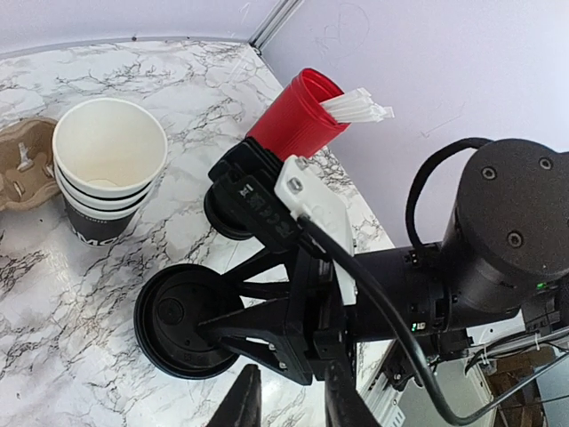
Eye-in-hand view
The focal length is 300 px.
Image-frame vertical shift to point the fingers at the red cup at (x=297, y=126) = up
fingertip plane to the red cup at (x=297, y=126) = 36.0 centimetres
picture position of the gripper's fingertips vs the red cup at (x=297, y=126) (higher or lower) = lower
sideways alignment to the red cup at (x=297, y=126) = 0.8 centimetres to the right
